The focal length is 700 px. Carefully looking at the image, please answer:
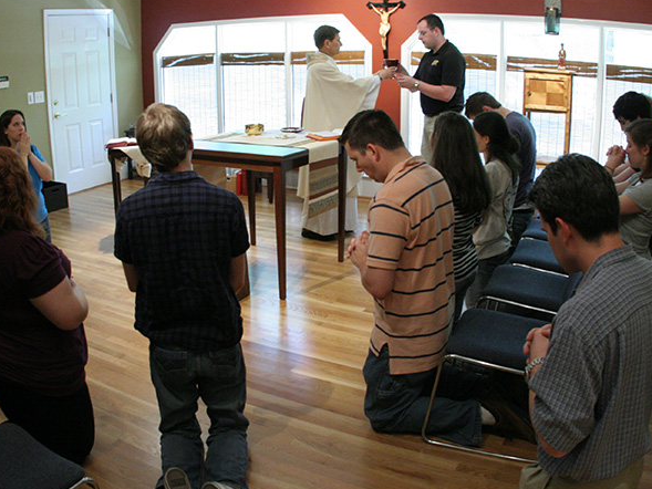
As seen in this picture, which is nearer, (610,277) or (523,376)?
(610,277)

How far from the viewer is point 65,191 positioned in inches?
272

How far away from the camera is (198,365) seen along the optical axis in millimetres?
2535

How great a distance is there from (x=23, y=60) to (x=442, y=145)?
5.42 metres

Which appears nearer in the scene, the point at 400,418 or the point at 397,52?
the point at 400,418

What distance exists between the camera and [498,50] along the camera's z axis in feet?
21.5

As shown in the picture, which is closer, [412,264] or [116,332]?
[412,264]

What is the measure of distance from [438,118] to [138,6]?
6276 mm

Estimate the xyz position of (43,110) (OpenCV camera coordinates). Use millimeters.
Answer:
(-2979, -1419, 7316)

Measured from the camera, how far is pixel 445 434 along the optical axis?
306 cm

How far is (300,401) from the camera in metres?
3.41

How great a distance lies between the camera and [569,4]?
6.06 metres

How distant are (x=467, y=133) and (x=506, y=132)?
51 centimetres

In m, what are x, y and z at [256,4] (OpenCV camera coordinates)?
(-0.76, -2.61, 7.56)

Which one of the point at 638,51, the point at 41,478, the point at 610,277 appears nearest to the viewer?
the point at 610,277

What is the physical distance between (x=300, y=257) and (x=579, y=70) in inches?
122

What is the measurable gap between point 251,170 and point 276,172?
0.68 metres

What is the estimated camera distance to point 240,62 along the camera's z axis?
801 centimetres

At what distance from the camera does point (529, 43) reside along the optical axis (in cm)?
646

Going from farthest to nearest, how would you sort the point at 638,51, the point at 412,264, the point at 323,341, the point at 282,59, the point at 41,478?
the point at 282,59 → the point at 638,51 → the point at 323,341 → the point at 412,264 → the point at 41,478

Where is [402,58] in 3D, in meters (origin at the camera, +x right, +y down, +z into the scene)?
(0.75, -1.84, 6.89)

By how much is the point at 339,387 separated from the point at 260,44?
207 inches

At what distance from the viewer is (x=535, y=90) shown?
6479 millimetres
